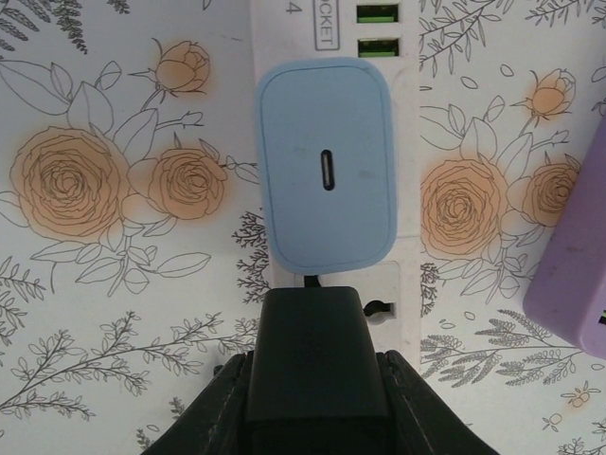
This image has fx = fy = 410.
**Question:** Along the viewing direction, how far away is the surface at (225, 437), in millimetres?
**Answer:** 64 millimetres or so.

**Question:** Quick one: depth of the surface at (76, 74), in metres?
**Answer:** Estimated at 0.139 metres.

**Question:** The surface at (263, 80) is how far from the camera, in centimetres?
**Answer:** Somewhere near 7.8 centimetres.

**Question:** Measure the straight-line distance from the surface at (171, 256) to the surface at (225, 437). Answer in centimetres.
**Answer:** It comes to 10.0 centimetres.

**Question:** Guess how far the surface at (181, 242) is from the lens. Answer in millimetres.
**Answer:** I'd say 154 millimetres.

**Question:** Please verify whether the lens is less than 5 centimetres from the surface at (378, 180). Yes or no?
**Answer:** No.

